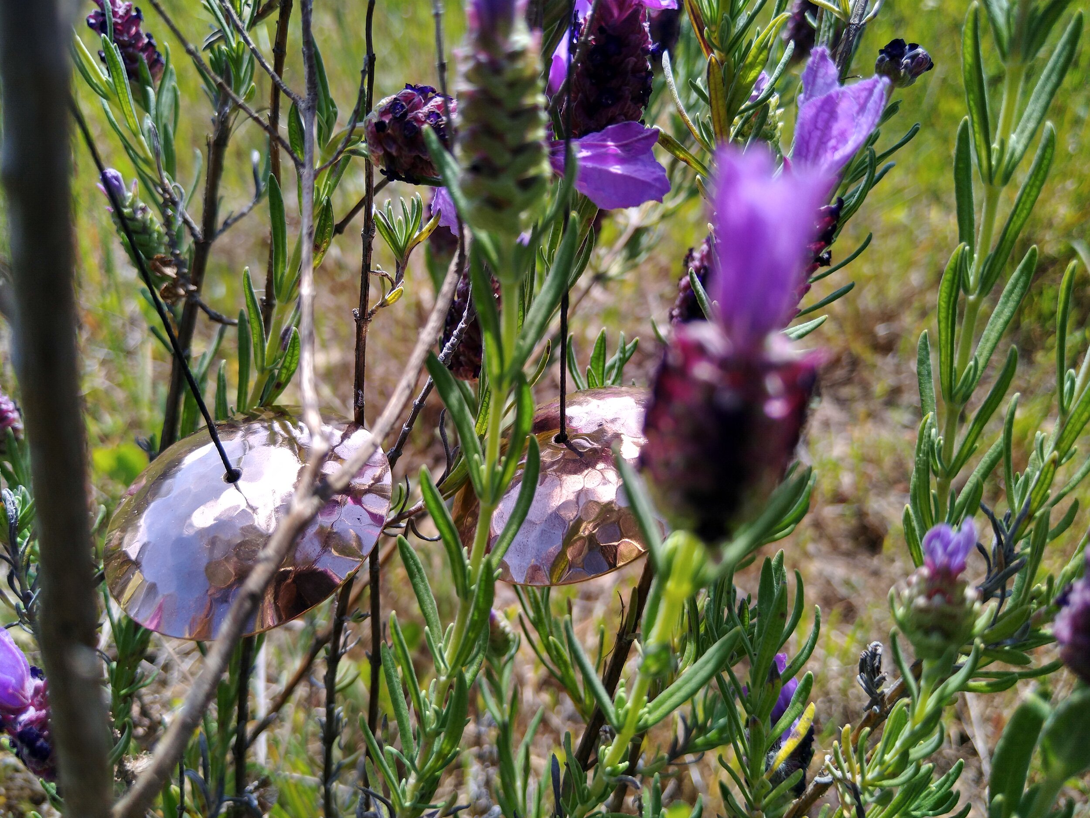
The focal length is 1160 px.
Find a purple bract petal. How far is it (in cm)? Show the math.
Pixel: (760, 240)
Edge pixels: (749, 349), (768, 155)
Size in the image = √((768 − 749)² + (349 − 155)²) = 195 px
Real size ≈ 1.9 cm
Depth = focal length × real size ÷ size in the image = 1160 × 1.9 ÷ 195 = 11.3 cm
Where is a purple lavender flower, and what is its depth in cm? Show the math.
Pixel: (735, 357)
Edge pixels: (702, 537), (771, 160)
Size in the image = √((771 − 702)² + (537 − 160)²) = 383 px
Real size ≈ 3.8 cm
Depth = focal length × real size ÷ size in the image = 1160 × 3.8 ÷ 383 = 11.5 cm
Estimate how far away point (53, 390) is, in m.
0.113
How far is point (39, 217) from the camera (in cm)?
11.0
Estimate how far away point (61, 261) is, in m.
0.111
